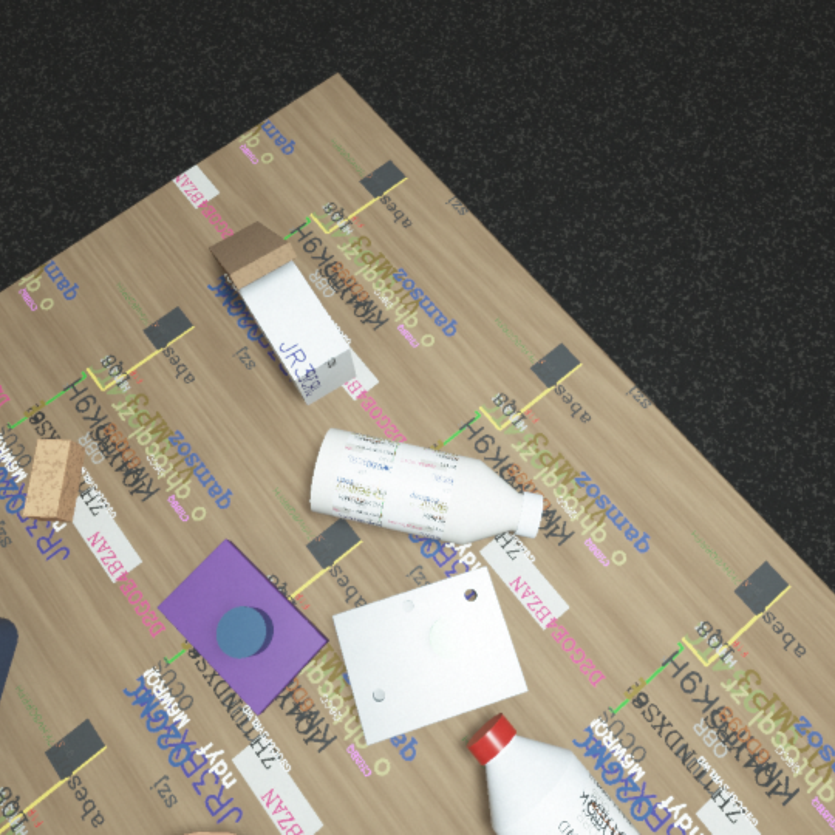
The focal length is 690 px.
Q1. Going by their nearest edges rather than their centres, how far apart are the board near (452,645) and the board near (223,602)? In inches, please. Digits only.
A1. 0.3

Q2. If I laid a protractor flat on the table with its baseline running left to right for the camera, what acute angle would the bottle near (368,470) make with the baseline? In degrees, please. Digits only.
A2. 13

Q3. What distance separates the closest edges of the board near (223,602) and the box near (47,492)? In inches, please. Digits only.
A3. 3.7

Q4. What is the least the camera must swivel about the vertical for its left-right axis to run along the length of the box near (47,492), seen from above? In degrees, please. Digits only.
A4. 88

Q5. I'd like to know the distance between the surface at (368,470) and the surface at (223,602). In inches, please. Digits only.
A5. 5.3

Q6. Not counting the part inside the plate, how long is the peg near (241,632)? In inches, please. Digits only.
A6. 1.0

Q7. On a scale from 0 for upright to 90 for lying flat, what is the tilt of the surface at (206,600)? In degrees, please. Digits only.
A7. 90

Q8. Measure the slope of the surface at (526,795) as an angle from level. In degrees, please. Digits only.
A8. 36

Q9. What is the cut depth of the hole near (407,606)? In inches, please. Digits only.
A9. 0.5

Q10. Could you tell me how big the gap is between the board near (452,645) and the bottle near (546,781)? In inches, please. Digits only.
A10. 0.3

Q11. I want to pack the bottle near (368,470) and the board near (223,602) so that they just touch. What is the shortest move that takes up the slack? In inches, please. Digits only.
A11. 2.2

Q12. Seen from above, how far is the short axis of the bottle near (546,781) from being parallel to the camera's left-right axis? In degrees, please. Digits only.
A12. 41

